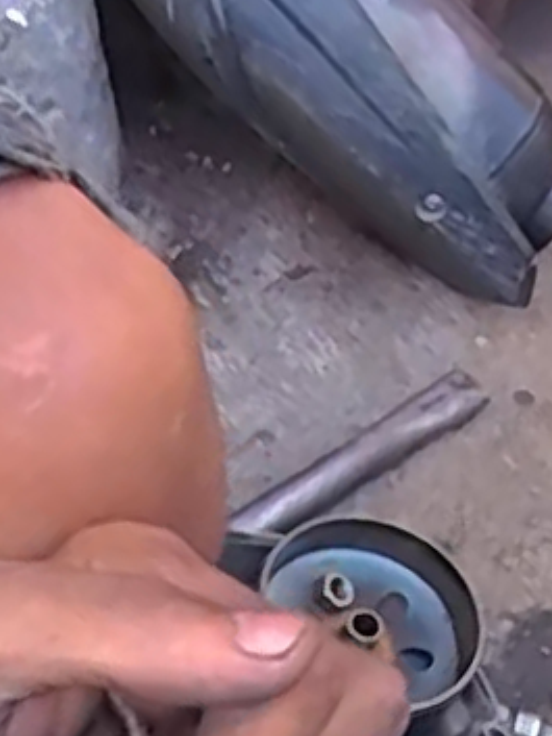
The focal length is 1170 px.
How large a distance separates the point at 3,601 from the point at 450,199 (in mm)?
565

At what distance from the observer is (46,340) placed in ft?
0.71

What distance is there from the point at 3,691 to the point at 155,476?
0.06m

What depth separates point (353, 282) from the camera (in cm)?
79.0

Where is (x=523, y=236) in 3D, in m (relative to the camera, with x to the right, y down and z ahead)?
(0.152, -0.079, 0.718)

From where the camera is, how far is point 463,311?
0.78 m

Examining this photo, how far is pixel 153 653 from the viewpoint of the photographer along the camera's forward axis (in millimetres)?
172

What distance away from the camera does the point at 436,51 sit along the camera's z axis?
0.70m

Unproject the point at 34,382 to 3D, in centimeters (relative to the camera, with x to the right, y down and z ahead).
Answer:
(-4.2, 0.3, 21.3)

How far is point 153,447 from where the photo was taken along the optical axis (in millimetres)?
228

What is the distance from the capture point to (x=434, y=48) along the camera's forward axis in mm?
704

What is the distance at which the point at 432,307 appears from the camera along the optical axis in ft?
2.56

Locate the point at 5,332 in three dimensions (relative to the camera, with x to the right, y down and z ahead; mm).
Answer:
(-47, -6, 212)

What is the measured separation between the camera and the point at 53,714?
0.19 metres
